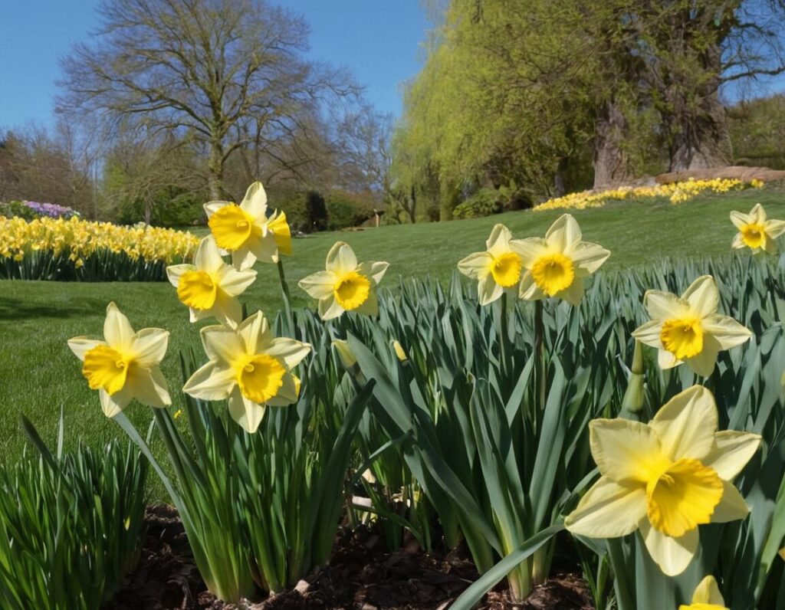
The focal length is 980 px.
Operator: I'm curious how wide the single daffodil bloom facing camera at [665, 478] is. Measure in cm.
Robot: roughly 9.2 cm
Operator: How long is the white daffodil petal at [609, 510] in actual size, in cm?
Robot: roughly 4.2 cm
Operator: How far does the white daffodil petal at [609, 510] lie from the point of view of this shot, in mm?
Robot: roughly 474 mm
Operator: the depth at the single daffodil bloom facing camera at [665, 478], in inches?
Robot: roughly 18.2 in
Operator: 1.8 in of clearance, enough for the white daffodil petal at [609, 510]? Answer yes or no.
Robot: yes
